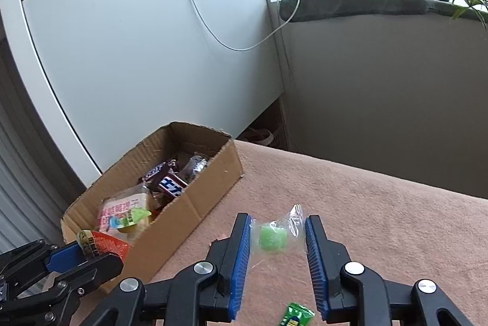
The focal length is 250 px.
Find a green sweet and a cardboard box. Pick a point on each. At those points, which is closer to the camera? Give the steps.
Green sweet: at (272, 239), depth ≈ 11.6 cm
Cardboard box: at (184, 214), depth ≈ 26.8 cm
Depths: 11.6 < 26.8
Closer to the camera: green sweet
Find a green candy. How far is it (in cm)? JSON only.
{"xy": [296, 318], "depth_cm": 18.7}
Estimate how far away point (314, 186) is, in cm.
31.3
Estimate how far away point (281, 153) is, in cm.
37.5
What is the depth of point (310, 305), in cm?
20.1
